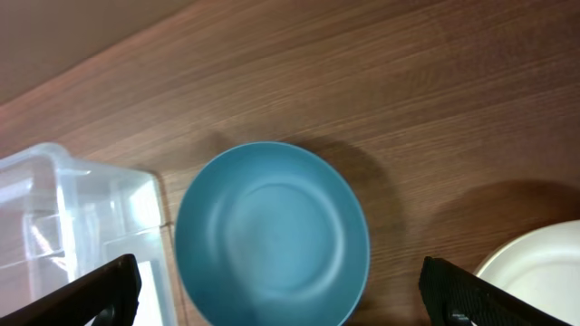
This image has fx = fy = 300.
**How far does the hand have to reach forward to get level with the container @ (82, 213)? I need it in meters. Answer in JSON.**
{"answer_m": 0.145}

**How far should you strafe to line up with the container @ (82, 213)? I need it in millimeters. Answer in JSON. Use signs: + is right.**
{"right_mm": -185}

